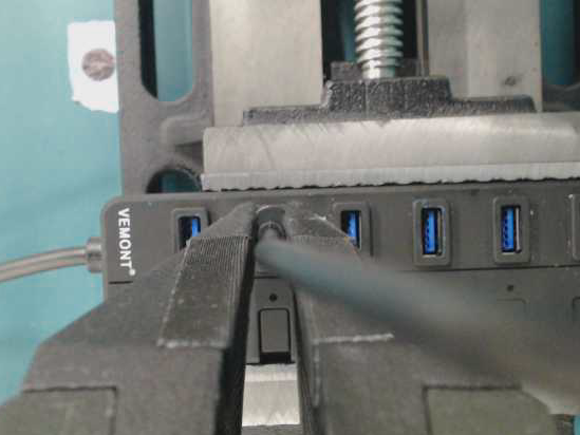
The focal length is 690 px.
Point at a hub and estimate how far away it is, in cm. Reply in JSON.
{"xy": [467, 289], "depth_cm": 18.0}
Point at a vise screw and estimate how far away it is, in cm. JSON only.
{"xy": [379, 25], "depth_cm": 18.8}
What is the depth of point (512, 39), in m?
0.20
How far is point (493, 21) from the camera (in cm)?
20.2
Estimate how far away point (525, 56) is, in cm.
20.3
